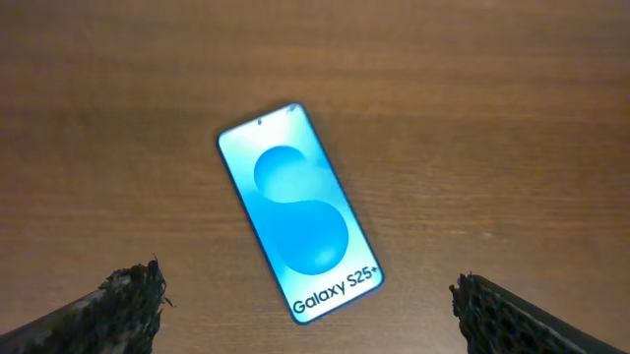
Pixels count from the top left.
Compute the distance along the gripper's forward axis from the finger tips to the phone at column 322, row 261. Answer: Projected onto the approach axis, the distance from the fingertips to the phone at column 322, row 261 comes to 4.7in.
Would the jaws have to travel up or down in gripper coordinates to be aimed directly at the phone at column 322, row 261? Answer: For pointing at the phone at column 322, row 261, the required vertical shift in the gripper frame is down.
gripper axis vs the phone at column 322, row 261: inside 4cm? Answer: No.
